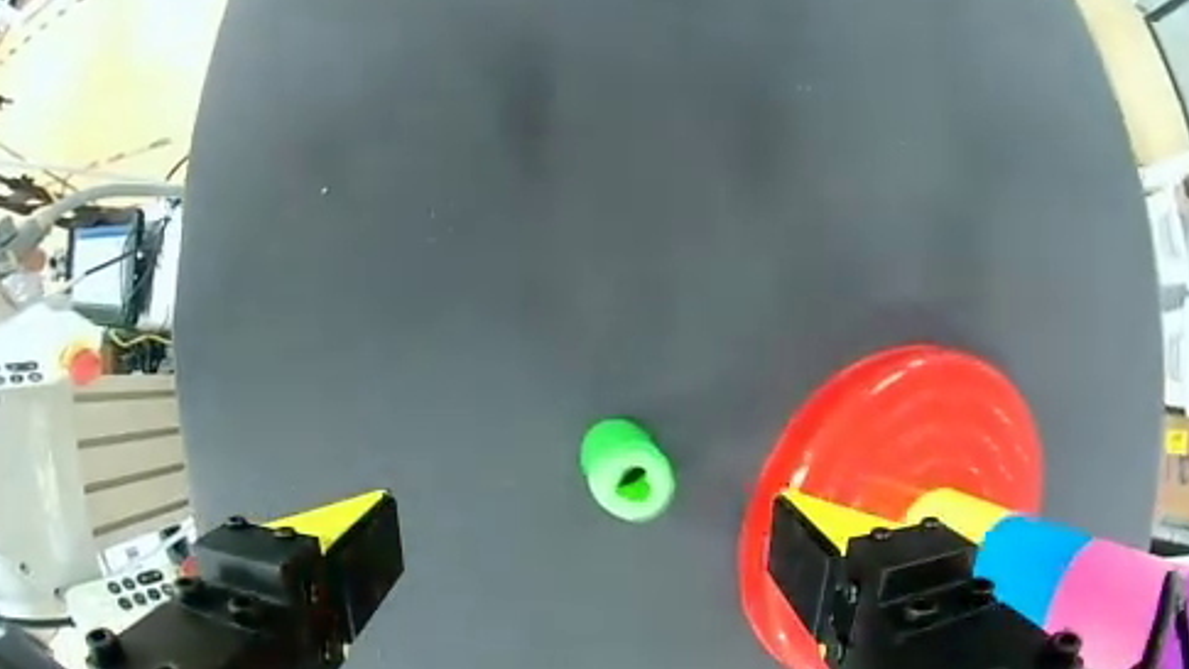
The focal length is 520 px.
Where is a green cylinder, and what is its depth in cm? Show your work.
Position in the image: (628, 476)
Endpoints: (596, 500), (653, 443)
Size in the image = sqrt((653 - 596)^2 + (500 - 443)^2) = 81 px
True size: about 2.3 cm
Depth = focal length * true size / size in the image = 520 * 2.3 / 81 = 14.8 cm
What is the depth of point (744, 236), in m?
0.20
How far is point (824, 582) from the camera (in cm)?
7.4
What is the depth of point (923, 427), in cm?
17.7
